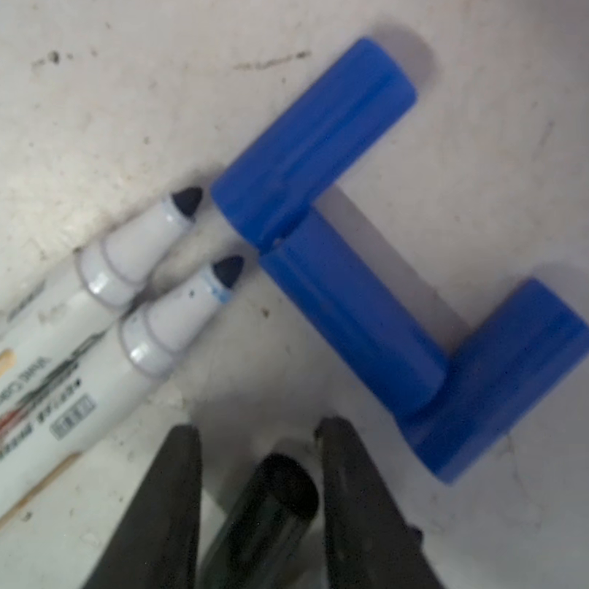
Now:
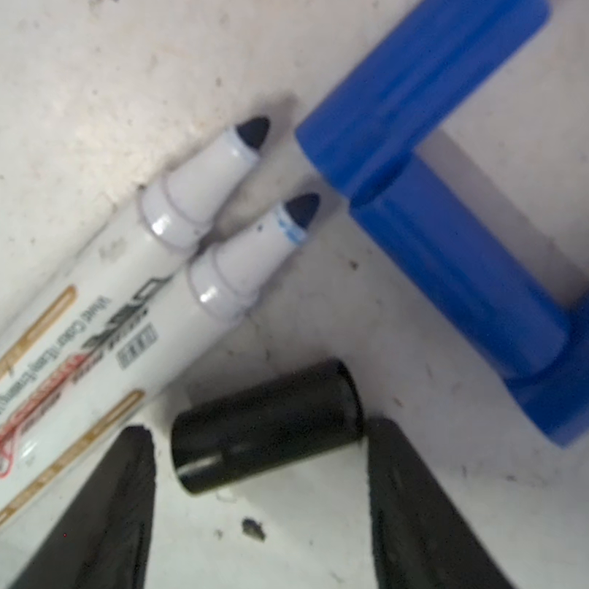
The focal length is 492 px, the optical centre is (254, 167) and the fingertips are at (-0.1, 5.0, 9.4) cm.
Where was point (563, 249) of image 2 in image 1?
[445, 298]
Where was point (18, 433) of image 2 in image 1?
out of view
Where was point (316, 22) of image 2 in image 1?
[233, 92]
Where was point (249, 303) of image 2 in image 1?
[176, 360]
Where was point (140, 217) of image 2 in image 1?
[80, 282]
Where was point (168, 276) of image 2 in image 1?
[102, 332]
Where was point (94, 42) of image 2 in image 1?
[34, 99]
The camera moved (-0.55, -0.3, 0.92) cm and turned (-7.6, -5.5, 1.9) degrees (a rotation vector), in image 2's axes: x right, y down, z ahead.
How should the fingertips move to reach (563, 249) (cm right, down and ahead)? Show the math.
In image 1: (445, 298)
Lens distortion: small
Without the rotation = (445, 298) rotated by (7.6, 5.5, -1.9) degrees = (499, 227)
Disparity in x = 499 - 563 = -64 px
Pixels from centre = 499 - 254 = 245 px
Depth = (focal length * move right - pixels from centre * move ahead) / disparity = (492 * (-0.55) - 245 * 0.92) / (-64) = (-270.6 - 225.4) / (-64) = -496 / (-64) = 7.8 cm
Right of the camera = (x - centre x) * depth / focal length = (563 - 254) * 7.8 / 492 = 4.9 cm
Down from the camera = (y - centre y) * depth / focal length = (249 - 167) * 7.8 / 492 = 1.3 cm
Offset = (right, down, depth) - fingertips = (4.9, 1.3, 7.8) - (-0.1, 5.0, 9.4) = (5.0, -3.7, -1.6) cm
If I closed now, would that point be between the fingertips? no
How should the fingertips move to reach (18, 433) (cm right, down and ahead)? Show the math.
In image 1: out of view, so can't triangulate
Estimated depth ≈ 9.4 cm
Right of the camera ≈ -4.5 cm
Down from the camera ≈ 4.8 cm
Offset = (right, down, depth) - fingertips = (-4.5, 4.8, 9.4) - (-0.1, 5.0, 9.4) = (-4.4, -0.2, 0.0) cm
If I closed now, would that point be between the fingertips? maybe
